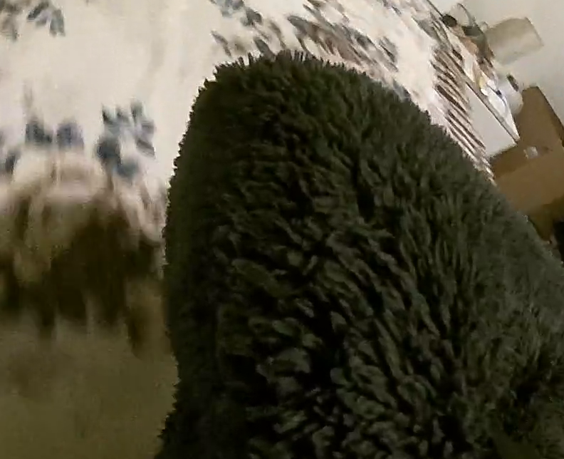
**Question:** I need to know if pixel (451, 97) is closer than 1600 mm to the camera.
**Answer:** yes

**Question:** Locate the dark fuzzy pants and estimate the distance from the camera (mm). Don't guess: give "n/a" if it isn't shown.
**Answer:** (368, 318), 85 mm

